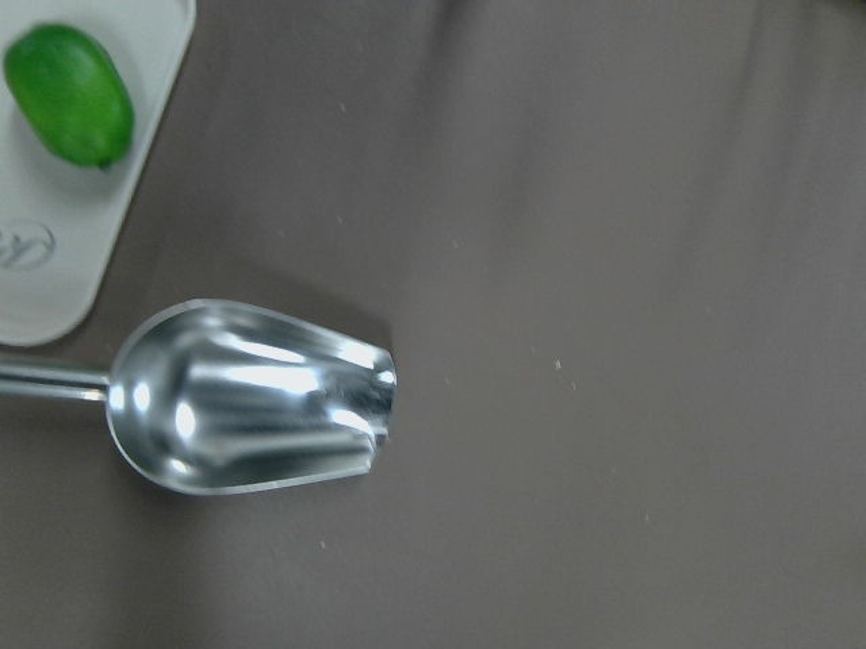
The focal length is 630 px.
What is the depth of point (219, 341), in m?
0.322
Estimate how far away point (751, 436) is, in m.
0.421
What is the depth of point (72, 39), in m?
0.287
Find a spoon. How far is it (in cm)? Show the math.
Pixel: (233, 398)
Opposite edges: (198, 300), (198, 494)
Apparent span = 494 - 300 = 194 px
Real span ≈ 9.9 cm
Depth = focal length · real span / apparent span = 630 · 9.9 / 194 = 32.1 cm
